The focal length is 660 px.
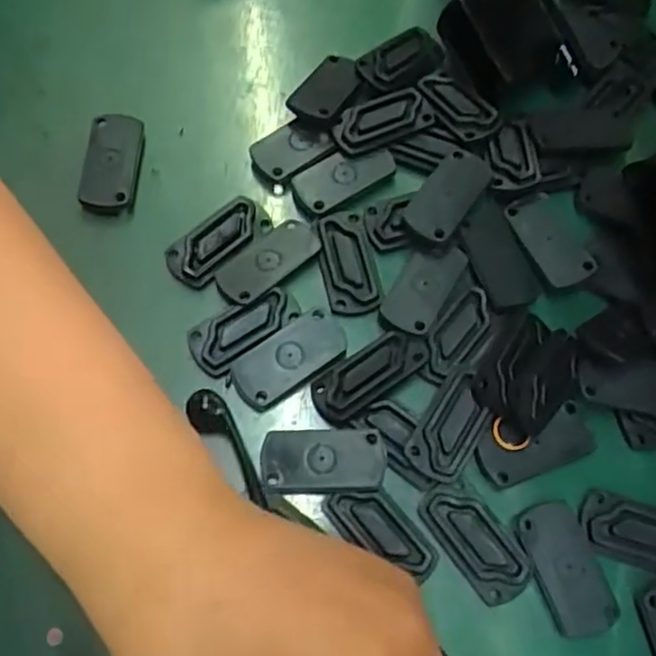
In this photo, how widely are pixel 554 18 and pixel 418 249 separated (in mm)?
128

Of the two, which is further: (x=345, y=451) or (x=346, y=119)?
(x=346, y=119)

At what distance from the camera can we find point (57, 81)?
32.3 centimetres

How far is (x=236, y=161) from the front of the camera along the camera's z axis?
314mm

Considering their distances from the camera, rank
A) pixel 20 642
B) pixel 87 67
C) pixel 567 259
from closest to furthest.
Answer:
1. pixel 20 642
2. pixel 567 259
3. pixel 87 67

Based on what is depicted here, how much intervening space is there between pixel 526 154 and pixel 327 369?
0.135 meters

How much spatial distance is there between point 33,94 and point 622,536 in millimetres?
327

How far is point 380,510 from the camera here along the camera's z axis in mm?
256

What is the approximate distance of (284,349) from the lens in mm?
274

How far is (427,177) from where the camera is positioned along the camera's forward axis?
302 millimetres

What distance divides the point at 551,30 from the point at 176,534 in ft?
0.900

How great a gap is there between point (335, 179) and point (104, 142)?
0.350 feet

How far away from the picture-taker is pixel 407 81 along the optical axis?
0.313 meters

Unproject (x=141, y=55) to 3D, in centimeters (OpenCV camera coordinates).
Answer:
(-9.2, -13.4, 32.7)

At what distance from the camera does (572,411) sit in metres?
0.272

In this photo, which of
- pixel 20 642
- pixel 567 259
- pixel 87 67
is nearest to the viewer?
pixel 20 642

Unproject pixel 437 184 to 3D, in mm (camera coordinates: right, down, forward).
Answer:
(49, -64, 298)

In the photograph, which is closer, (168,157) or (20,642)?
(20,642)

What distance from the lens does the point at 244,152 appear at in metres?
0.314

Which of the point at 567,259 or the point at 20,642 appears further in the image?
the point at 567,259

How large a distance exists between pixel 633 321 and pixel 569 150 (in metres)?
0.085

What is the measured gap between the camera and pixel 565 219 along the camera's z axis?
30.2 centimetres

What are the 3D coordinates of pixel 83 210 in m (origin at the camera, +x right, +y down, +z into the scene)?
(-0.110, -0.053, 0.299)
